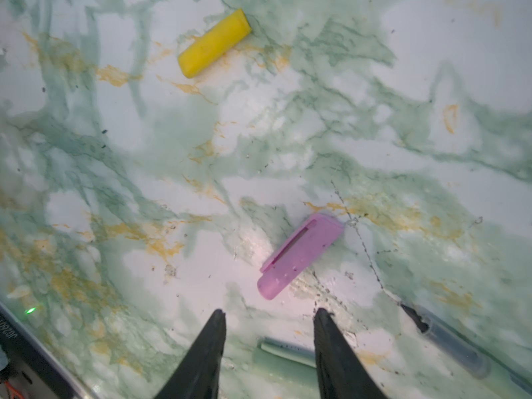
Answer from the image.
[INFO] far object the pale grey-green cap at (287, 352) vs the yellow cap at (214, 42): the pale grey-green cap
[INFO] camera-to-pink cap at (300, 255) distance: 11.8 cm
[INFO] the yellow cap at (214, 42) end-to-end length: 4.2 cm
